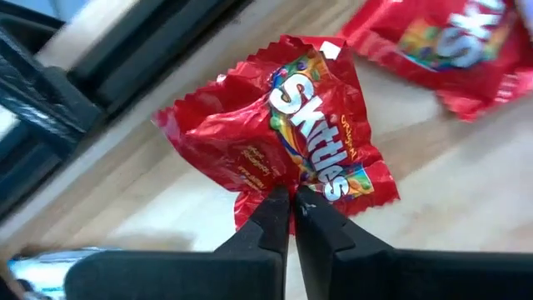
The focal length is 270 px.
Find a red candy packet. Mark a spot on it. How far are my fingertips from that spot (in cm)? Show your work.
Where the fingertips would meet: pixel (293, 199), depth ≈ 11.0 cm
Red candy packet: pixel (283, 125), depth ≈ 8.8 cm
Ahead = object depth − fingertip depth = 8.8 − 11.0 = -2.2 cm
Right of the fingertips ≈ -0.5 cm
Down from the fingertips ≈ -2.8 cm
Total distance = √(ahead² + right² + down²) = √((-2.2)² + (-0.5)² + (-2.8)²) = 3.6 cm
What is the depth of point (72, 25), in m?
0.11
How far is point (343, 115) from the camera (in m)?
0.09
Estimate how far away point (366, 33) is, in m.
0.09
